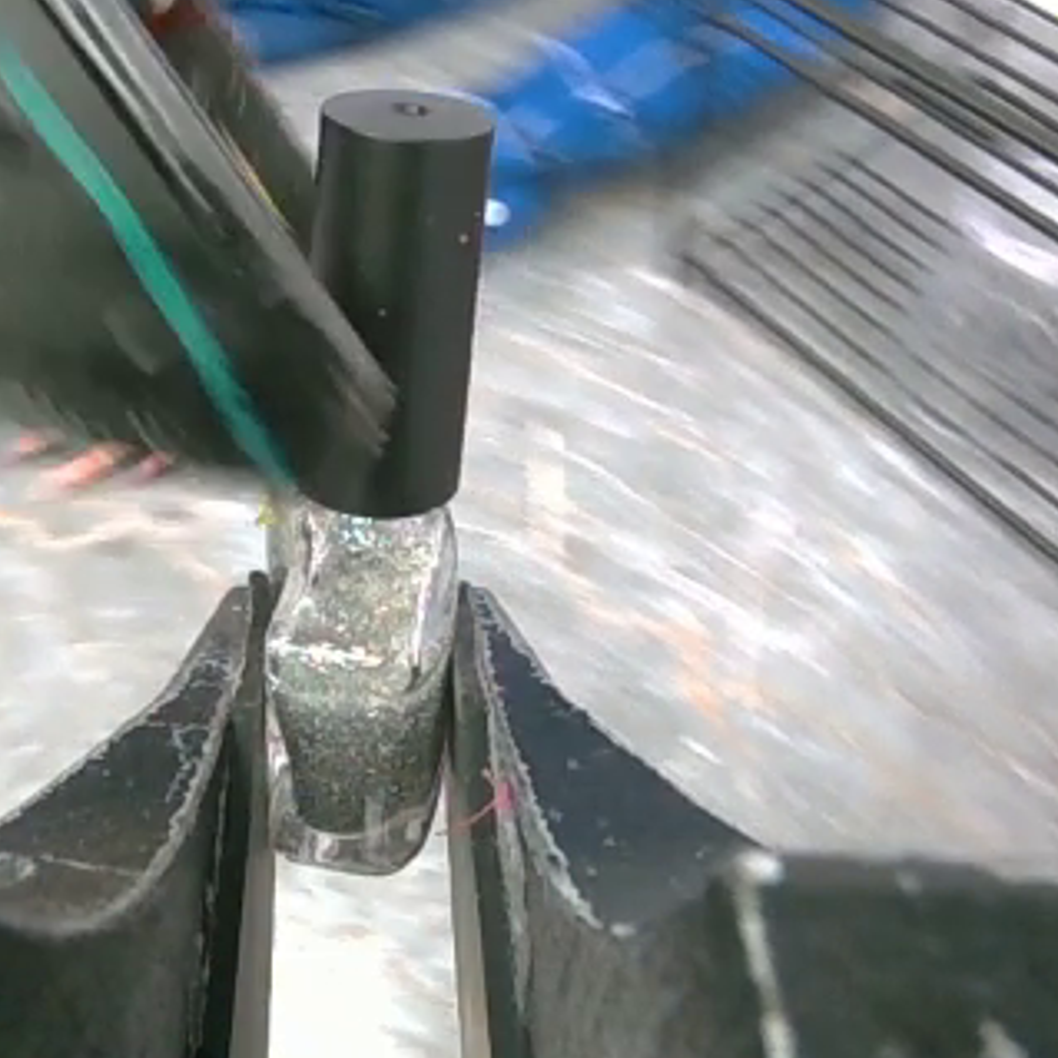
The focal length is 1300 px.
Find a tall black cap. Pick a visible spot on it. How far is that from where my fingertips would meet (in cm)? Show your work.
Where the fingertips would meet: pixel (368, 622), depth ≈ 14.9 cm
Tall black cap: pixel (402, 154), depth ≈ 10.2 cm
Ahead = object depth − fingertip depth = 10.2 − 14.9 = -4.7 cm
Right of the fingertips ≈ 0.3 cm
Down from the fingertips ≈ -4.3 cm
Total distance = √(ahead² + right² + down²) = √((-4.7)² + 0.3² + (-4.3)²) = 6.4 cm
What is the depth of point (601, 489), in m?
0.53
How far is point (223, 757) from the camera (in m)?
0.10
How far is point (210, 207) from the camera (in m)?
0.10
